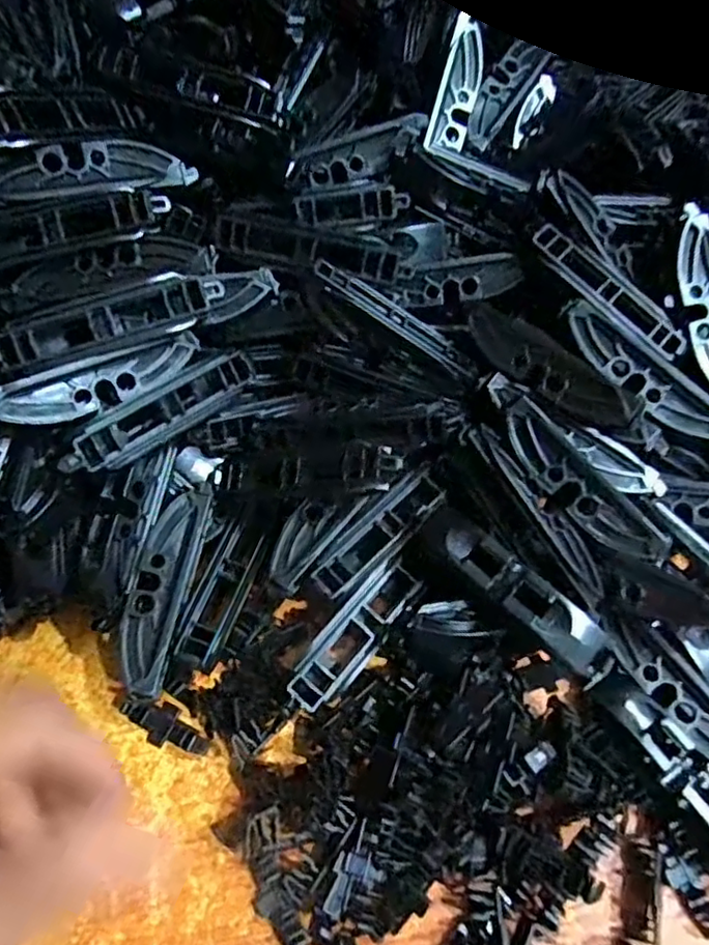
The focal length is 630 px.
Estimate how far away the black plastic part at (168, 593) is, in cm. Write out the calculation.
Opposite edges: (193, 488), (130, 696)
True size ≈ 8.0 cm
Size in the image = √((193 − 130)² + (696 − 488)²) = 217 px
Depth = focal length × true size ÷ size in the image = 630 × 8.0 ÷ 217 = 23.2 cm
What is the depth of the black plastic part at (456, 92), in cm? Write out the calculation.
Opposite edges: (475, 19), (438, 152)
True size ≈ 6.1 cm
Size in the image = √((475 − 438)² + (152 − 19)²) = 138 px
Depth = focal length × true size ÷ size in the image = 630 × 6.1 ÷ 138 = 27.8 cm
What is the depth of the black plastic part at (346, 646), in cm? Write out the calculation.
Opposite edges: (407, 572), (296, 706)
True size ≈ 6.4 cm
Size in the image = √((407 − 296)² + (706 − 572)²) = 174 px
Depth = focal length × true size ÷ size in the image = 630 × 6.4 ÷ 174 = 23.2 cm
